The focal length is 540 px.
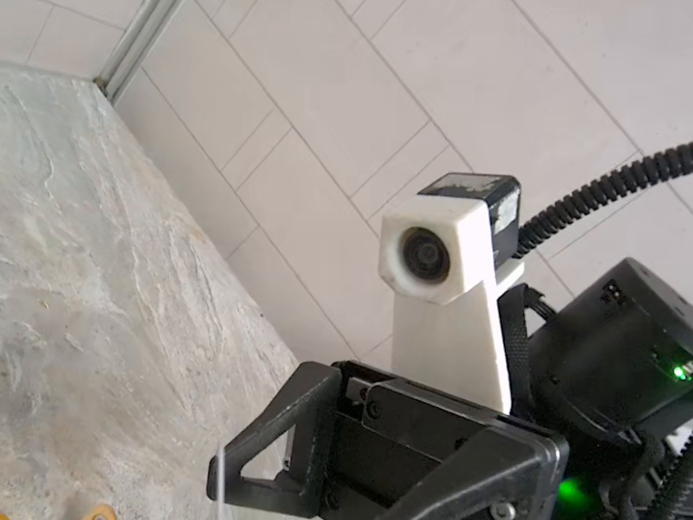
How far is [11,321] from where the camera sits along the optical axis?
0.392 metres

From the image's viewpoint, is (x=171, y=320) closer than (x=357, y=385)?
No

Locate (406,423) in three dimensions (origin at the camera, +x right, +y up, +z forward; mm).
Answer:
(22, -63, 225)

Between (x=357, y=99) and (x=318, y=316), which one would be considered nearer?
(x=357, y=99)

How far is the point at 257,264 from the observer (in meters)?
0.829

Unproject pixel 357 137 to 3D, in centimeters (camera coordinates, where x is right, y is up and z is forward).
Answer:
(0.4, 14.7, 76.7)

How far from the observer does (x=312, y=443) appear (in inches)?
9.12

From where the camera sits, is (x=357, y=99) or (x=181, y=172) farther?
(x=181, y=172)

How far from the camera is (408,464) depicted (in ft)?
0.753

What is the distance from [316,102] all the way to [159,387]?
0.443 metres

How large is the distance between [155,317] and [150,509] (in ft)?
0.697

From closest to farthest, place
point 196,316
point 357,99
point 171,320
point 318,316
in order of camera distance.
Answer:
point 171,320
point 196,316
point 357,99
point 318,316

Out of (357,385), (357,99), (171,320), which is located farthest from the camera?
(357,99)

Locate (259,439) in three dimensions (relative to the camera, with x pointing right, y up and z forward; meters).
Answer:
(-0.034, -0.065, 0.198)

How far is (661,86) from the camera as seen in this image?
2.249 feet

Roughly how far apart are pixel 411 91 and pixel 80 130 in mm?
424

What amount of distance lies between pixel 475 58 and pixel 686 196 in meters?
0.264

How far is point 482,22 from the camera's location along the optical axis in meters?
0.716

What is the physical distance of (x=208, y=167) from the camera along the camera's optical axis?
827mm

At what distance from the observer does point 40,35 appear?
0.668 meters

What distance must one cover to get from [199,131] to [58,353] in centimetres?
48.5

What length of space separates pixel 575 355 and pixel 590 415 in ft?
0.083

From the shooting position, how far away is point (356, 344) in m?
0.807
